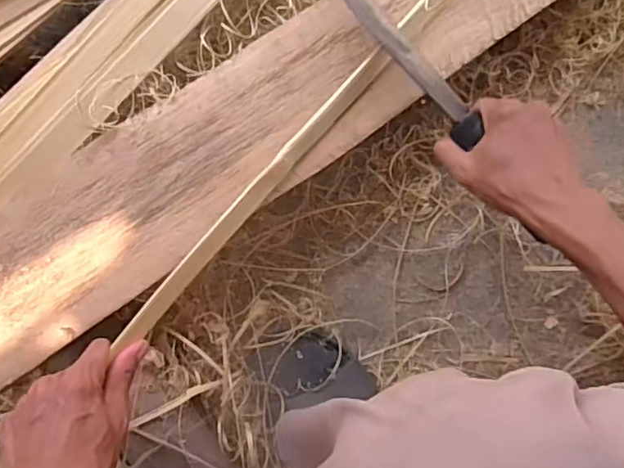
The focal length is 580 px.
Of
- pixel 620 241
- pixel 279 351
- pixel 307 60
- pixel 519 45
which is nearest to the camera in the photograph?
pixel 620 241

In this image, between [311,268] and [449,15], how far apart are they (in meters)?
0.279

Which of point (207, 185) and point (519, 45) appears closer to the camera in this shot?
point (207, 185)

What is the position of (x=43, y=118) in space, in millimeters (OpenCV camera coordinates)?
(-241, -105, 508)

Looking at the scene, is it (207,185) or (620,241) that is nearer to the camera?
(620,241)

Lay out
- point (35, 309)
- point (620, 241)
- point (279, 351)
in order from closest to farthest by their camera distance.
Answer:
point (620, 241), point (35, 309), point (279, 351)

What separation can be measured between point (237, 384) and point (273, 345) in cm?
5.0

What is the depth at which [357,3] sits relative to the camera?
48.0 centimetres

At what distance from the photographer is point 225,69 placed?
1.630ft

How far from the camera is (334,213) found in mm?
588

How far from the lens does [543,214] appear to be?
16.47 inches

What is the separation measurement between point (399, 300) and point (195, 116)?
280 millimetres

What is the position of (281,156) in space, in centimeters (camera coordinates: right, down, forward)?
(-2.7, -6.7, 48.8)

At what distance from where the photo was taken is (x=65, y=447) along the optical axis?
1.256ft

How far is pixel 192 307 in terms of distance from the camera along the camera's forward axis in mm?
562

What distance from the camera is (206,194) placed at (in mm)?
489

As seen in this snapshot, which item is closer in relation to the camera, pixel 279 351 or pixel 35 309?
pixel 35 309

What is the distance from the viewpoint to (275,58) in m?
0.504

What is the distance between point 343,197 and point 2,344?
0.333 m

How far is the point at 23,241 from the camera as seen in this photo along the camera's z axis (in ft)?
1.515

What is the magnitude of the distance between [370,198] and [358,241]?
47mm

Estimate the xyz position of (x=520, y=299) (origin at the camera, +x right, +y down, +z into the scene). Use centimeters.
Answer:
(21.8, 6.7, 61.5)

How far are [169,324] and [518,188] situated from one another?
33.4 centimetres
